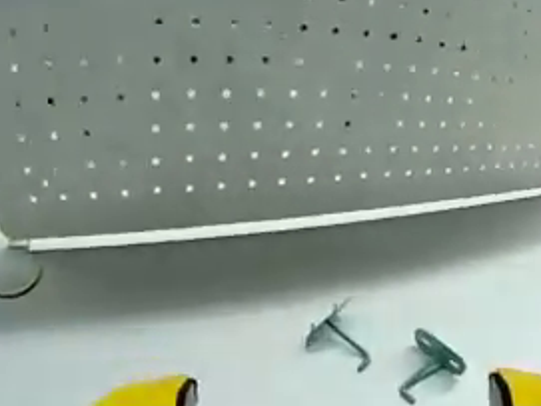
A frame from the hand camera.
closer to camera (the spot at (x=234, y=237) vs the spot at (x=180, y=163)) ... The spot at (x=180, y=163)
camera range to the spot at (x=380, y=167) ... 376 mm
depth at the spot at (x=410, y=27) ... 305 mm
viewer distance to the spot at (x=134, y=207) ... 328 mm
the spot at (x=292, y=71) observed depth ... 302 mm
